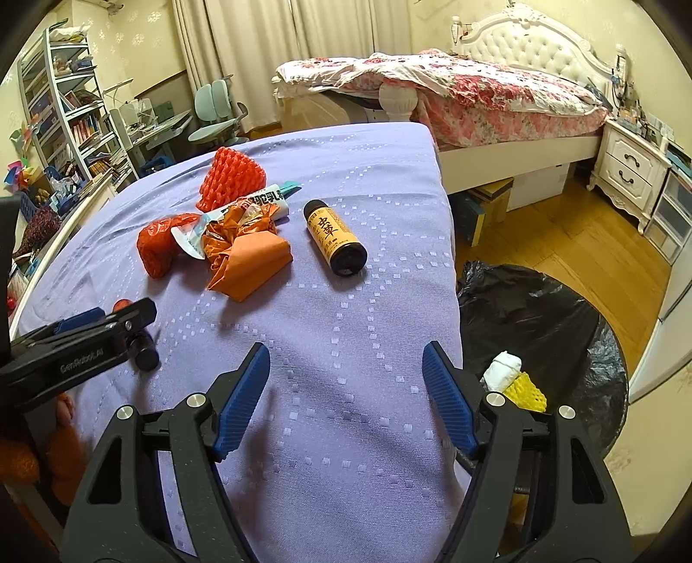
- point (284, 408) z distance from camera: 11.3 cm.
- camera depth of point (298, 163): 30.1 cm.
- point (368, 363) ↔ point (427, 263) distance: 7.2 cm.
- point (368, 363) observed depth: 12.1 cm.
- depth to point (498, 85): 56.6 cm.
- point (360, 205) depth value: 21.1 cm.
